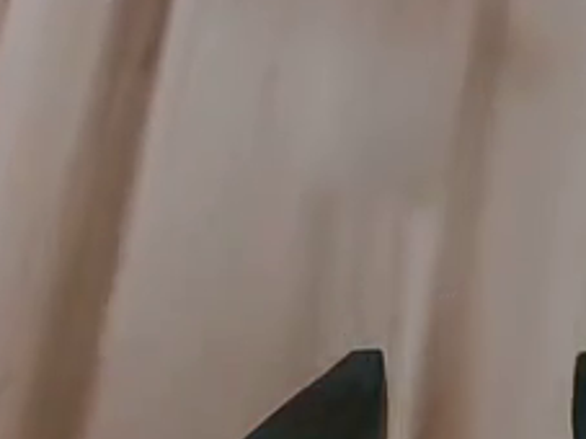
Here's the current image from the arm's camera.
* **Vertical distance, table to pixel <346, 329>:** 0.0 in.
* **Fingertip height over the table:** 5.2 in.
